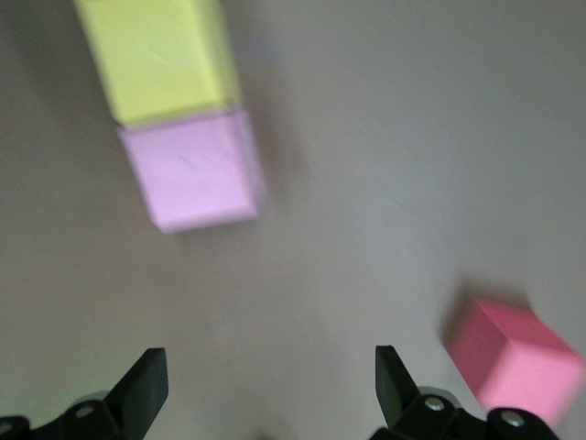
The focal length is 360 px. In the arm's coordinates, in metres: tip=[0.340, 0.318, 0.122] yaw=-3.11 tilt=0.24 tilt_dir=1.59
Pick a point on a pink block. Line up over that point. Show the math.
Pink block: at (511, 359)
Where the gripper would land: (280, 240)
Offset right in the picture: about 0.166 m
Offset up in the picture: about -0.068 m
Picture right, in the arm's axes = (cos(yaw), sin(yaw)) = (cos(-3.11), sin(-3.11)) = (-1.000, -0.032)
Picture up, in the arm's axes = (-sin(yaw), cos(yaw)) = (0.032, -1.000)
Move = offset right * picture right + offset up * picture up = 0.166 * (-1.000, -0.032) + (-0.068) * (0.032, -1.000) = (-0.168, 0.063) m
Goal = tip + move = (0.340, 0.318) + (-0.168, 0.063) = (0.172, 0.381) m
Distance to move = sqrt((-0.168)^2 + 0.063^2) = 0.179 m
Lined up to begin with (within 0.02 m)? 0.179 >= 0.02, so no
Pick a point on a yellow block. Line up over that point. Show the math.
Yellow block: at (161, 52)
Where the gripper would land: (280, 240)
Offset right in the picture: about -0.058 m
Offset up in the picture: about 0.133 m
Picture right, in the arm's axes = (cos(yaw), sin(yaw)) = (cos(-3.11), sin(-3.11)) = (-1.000, -0.032)
Picture up, in the arm's axes = (-sin(yaw), cos(yaw)) = (0.032, -1.000)
Move = offset right * picture right + offset up * picture up = -0.058 * (-1.000, -0.032) + 0.133 * (0.032, -1.000) = (0.062, -0.131) m
Goal = tip + move = (0.340, 0.318) + (0.062, -0.131) = (0.402, 0.187) m
Distance to move = sqrt(0.062^2 + (-0.131)^2) = 0.145 m
Lined up to begin with (within 0.02 m)? 0.145 >= 0.02, so no
